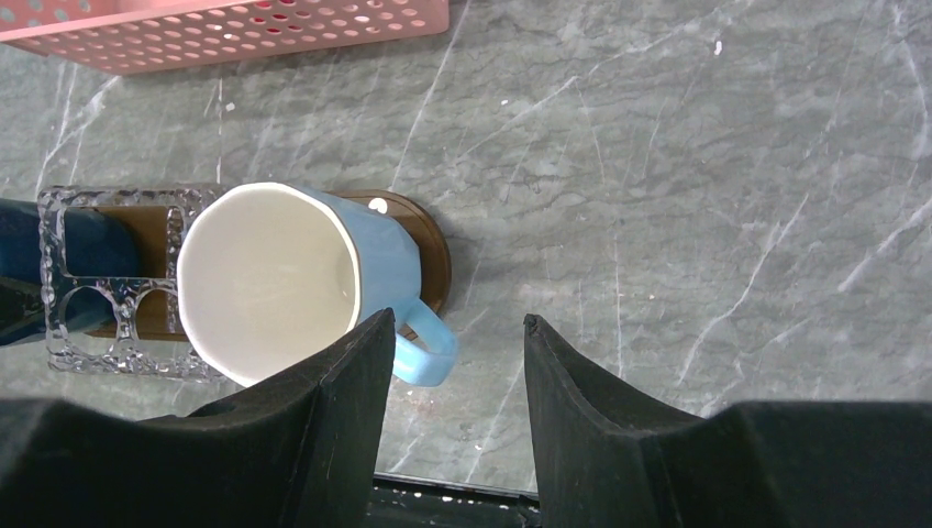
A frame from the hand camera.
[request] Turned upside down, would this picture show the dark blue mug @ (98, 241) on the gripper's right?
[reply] Yes.
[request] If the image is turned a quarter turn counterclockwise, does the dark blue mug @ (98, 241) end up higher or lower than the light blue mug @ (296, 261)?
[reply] Lower.
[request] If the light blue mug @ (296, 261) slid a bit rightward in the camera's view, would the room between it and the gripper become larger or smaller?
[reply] Smaller.
